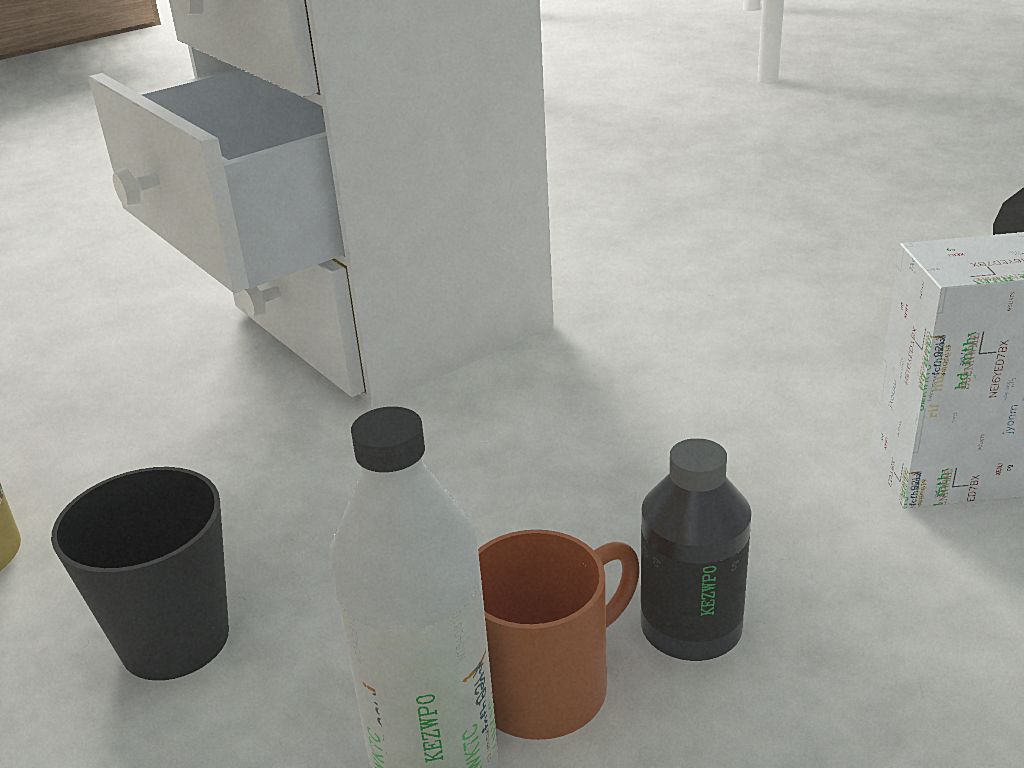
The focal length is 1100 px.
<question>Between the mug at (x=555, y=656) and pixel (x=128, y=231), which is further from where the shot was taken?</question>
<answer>pixel (x=128, y=231)</answer>
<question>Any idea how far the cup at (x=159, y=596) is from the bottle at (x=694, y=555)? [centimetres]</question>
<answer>28.7 centimeters</answer>
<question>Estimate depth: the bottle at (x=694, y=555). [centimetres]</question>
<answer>58.1 centimeters</answer>
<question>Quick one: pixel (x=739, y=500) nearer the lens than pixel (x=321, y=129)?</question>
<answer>yes</answer>
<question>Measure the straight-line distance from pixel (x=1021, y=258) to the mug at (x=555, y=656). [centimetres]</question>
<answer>37.1 centimeters</answer>
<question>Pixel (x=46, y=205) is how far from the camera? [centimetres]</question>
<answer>125.8 centimeters</answer>
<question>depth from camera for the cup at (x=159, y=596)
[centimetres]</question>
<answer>59.0 centimeters</answer>
